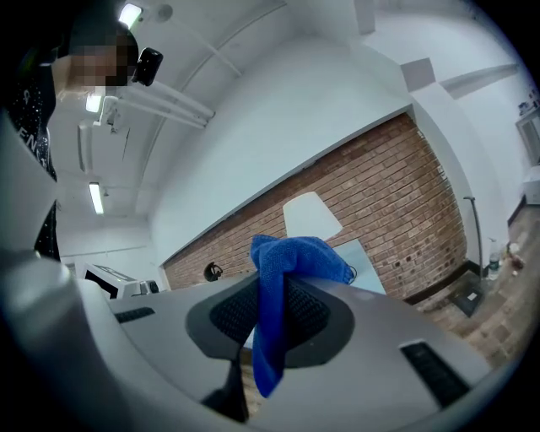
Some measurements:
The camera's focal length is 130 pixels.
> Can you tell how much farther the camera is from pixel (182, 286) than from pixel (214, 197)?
The distance from the camera to pixel (182, 286) minus the distance to pixel (214, 197) comes out to 98 cm.
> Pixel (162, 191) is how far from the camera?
The distance from the camera to pixel (162, 191) is 237 cm.
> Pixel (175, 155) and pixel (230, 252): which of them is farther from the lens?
Of pixel (175, 155) and pixel (230, 252), the one sitting further away is pixel (175, 155).
